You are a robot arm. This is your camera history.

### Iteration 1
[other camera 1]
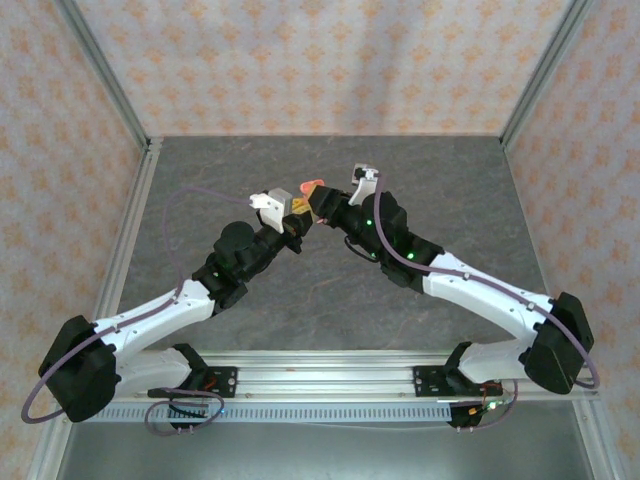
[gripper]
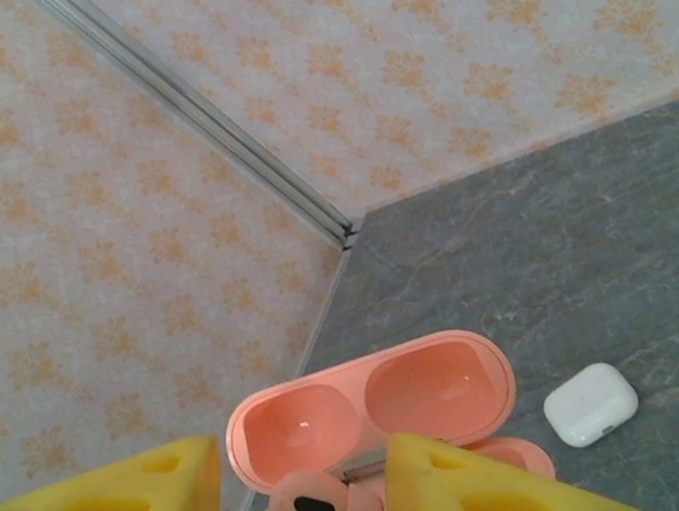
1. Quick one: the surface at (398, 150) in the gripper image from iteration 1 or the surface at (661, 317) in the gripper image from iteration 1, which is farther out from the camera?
surface at (398, 150) in the gripper image from iteration 1
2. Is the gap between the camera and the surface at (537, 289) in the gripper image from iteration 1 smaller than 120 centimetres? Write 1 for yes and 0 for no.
1

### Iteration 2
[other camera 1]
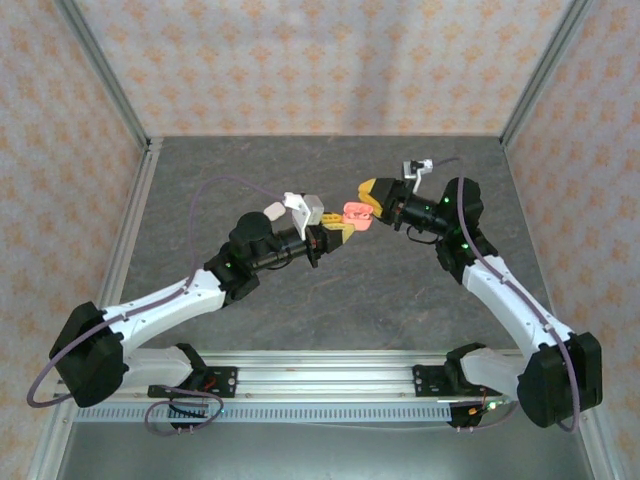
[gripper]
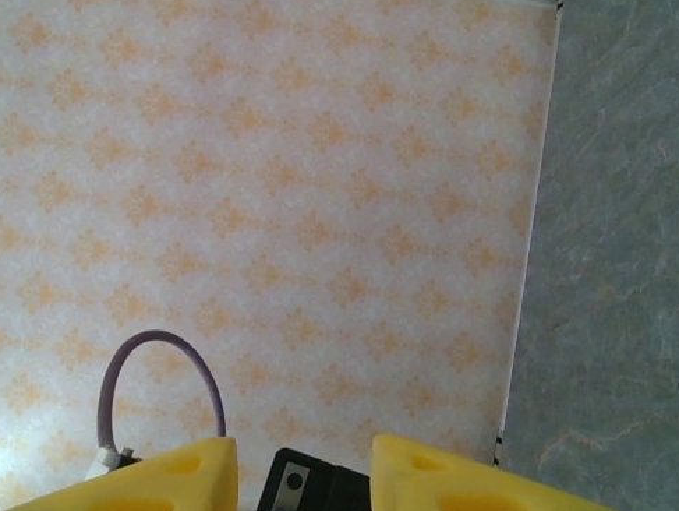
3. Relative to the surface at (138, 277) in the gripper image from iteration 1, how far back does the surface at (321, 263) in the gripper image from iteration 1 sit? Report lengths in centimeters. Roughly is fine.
20
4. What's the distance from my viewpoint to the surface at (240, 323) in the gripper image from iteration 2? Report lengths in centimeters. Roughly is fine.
77
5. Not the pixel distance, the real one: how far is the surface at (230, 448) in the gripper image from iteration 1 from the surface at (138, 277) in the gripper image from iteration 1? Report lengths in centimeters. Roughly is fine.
62
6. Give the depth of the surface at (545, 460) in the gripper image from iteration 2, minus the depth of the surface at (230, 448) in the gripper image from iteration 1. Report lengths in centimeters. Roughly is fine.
50
